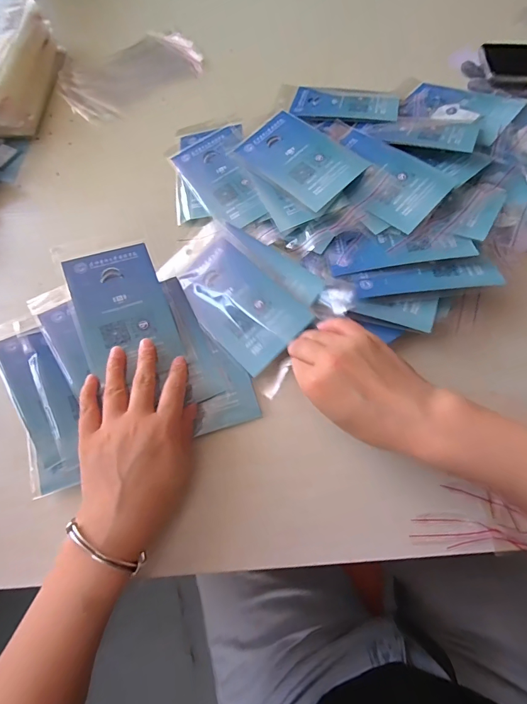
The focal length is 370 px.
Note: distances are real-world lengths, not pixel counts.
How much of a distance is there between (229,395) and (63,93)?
51.8cm

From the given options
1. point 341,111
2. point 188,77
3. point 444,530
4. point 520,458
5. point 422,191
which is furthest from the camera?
point 188,77

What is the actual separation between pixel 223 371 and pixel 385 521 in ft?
0.613

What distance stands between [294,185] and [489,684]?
53.7cm

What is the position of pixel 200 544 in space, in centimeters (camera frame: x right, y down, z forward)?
(-4.9, 15.1, 29.3)

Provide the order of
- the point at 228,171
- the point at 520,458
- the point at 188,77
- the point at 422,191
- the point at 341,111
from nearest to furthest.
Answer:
the point at 520,458
the point at 422,191
the point at 228,171
the point at 341,111
the point at 188,77

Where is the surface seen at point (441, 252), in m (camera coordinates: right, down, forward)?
(0.170, -0.095, 0.356)

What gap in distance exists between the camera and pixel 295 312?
354 mm

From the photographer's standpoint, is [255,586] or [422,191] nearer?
[422,191]

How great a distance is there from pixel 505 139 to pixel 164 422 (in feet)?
1.562

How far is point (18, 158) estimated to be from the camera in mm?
490

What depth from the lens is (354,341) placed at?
0.270m

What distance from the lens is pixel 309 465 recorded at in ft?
1.067

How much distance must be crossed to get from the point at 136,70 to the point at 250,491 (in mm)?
609

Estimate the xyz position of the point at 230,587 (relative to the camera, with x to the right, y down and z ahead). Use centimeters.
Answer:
(-4.2, 29.9, 47.3)

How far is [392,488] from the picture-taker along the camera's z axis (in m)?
0.310

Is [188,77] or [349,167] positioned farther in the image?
[188,77]

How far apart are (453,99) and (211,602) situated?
714mm

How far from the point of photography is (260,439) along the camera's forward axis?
33.5cm

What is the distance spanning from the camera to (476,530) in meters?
0.288

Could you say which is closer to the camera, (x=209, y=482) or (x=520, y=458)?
(x=520, y=458)

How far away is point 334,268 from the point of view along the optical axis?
36.8 centimetres

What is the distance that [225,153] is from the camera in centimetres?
43.4
